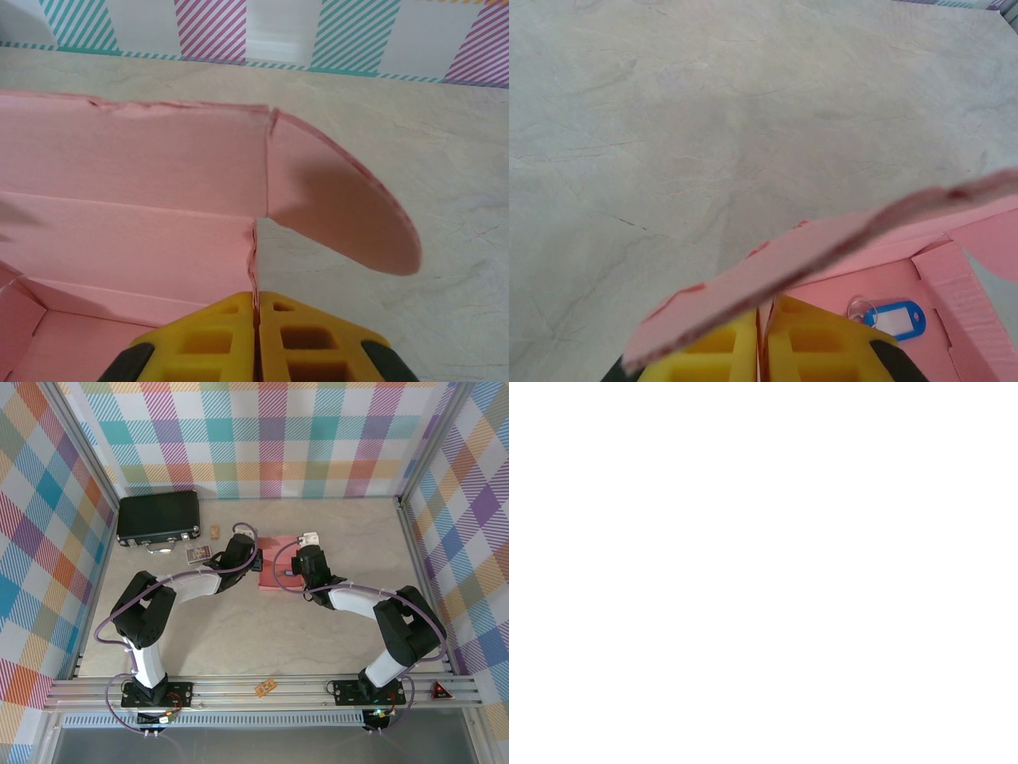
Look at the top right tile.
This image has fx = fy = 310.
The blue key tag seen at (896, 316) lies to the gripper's right.
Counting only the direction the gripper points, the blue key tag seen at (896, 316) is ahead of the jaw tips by 8.2 cm.
